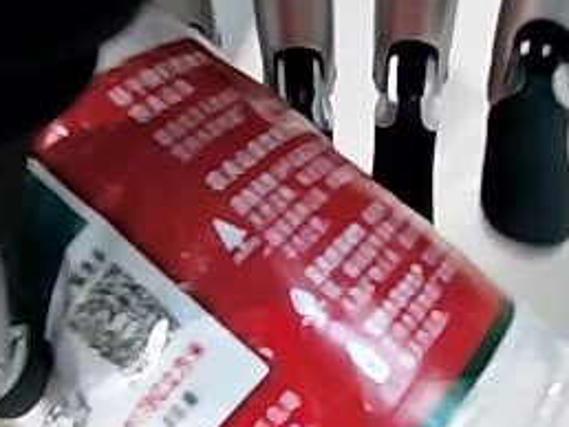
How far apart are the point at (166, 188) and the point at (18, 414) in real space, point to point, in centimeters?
roughly 4.4cm
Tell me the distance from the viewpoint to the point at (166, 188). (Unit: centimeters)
Around 9.3cm.
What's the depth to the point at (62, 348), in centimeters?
I'd estimate 9.4cm.
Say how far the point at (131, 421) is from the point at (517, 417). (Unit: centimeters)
Around 5.1cm.
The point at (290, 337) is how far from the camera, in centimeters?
The depth is 8.5cm.
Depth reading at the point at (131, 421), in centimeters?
Roughly 9.0cm.
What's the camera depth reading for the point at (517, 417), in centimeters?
I'd estimate 9.1cm.
